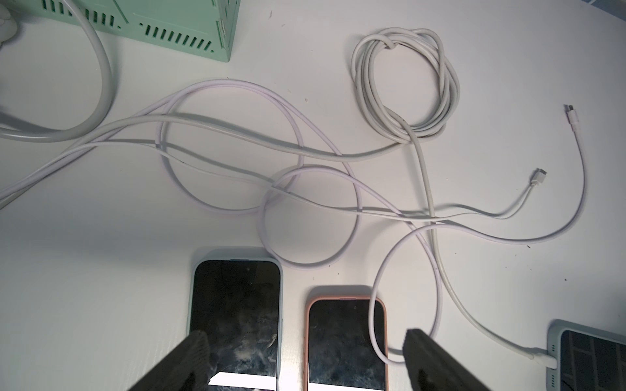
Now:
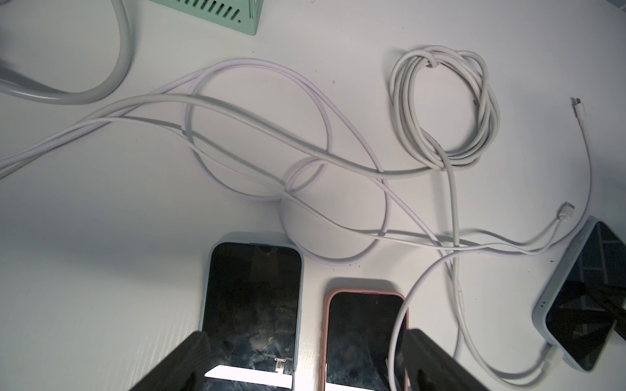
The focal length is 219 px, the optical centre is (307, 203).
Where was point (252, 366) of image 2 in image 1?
[238, 374]
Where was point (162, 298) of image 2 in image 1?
[151, 316]
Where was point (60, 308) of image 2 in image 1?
[57, 330]
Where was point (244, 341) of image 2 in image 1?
[229, 353]
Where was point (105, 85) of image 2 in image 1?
[90, 120]
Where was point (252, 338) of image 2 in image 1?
[236, 348]
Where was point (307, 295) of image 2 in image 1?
[288, 304]
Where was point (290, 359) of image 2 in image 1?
[273, 366]
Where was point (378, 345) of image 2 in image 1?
[358, 348]
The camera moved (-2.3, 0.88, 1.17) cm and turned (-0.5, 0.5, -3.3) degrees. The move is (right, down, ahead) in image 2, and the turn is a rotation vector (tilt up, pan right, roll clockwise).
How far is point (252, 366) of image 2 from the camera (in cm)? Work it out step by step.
Same point in image 1: (238, 374)
Lens distortion: small, but non-square pixels can throw off triangulation
Depth ~ 16.1 cm
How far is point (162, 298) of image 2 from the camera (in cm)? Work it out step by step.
Same point in image 1: (151, 316)
Lens distortion: small, but non-square pixels can throw off triangulation
Depth ~ 16.2 cm
